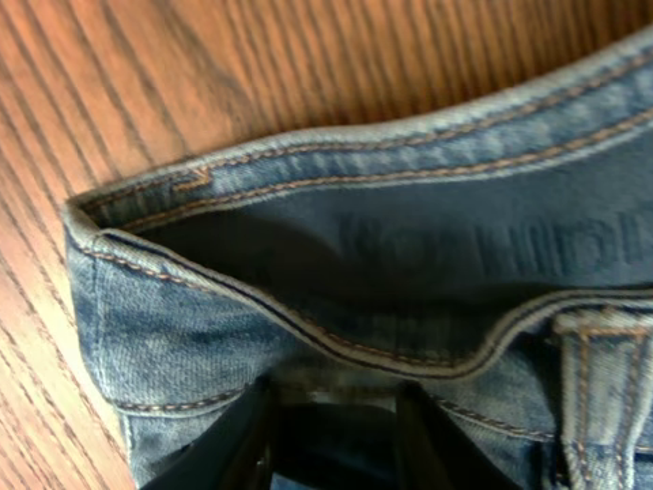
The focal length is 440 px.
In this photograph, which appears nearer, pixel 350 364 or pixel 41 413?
pixel 350 364

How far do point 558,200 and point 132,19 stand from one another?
0.288 ft

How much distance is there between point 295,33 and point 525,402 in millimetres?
86

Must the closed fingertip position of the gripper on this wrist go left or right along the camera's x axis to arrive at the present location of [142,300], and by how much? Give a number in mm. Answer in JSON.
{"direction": "left", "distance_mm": 40}

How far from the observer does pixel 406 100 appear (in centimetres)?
8.6

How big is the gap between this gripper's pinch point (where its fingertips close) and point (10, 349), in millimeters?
79

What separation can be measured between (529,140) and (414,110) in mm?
23

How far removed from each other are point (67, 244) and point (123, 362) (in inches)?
1.09

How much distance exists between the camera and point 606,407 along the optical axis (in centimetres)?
8.4

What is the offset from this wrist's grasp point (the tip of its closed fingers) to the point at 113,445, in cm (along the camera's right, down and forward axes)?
(-5.6, 1.7, 1.7)

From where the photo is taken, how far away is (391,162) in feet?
0.266

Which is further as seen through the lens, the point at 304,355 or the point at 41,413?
the point at 41,413

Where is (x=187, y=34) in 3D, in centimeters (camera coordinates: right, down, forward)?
(-2.7, -4.1, 8.7)

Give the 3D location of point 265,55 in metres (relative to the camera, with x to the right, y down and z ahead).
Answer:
(-0.012, -0.037, 0.087)

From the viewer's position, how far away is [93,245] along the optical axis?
0.089 meters

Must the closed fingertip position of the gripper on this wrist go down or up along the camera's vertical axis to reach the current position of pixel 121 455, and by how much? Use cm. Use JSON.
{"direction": "down", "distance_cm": 1.9}

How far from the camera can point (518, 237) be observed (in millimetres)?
80

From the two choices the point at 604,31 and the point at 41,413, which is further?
the point at 41,413

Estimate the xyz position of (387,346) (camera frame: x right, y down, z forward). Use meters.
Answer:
(0.012, 0.020, 0.089)

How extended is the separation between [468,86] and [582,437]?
0.073 metres

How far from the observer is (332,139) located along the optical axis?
8.2cm

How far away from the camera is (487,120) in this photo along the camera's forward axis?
7.6cm

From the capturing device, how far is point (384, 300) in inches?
3.46

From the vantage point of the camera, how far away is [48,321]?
0.345 ft

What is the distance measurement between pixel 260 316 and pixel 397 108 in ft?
0.163
